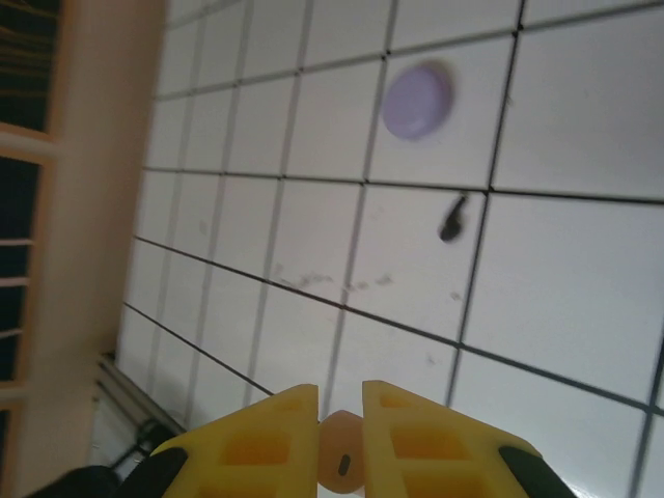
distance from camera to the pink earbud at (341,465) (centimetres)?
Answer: 9.0 cm
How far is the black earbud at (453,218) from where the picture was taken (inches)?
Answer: 10.7 in
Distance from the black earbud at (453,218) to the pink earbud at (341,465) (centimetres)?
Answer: 20.9 cm
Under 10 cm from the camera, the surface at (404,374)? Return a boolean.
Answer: false
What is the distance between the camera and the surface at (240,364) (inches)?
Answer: 16.3 in
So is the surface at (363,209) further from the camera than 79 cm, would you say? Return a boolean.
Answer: false
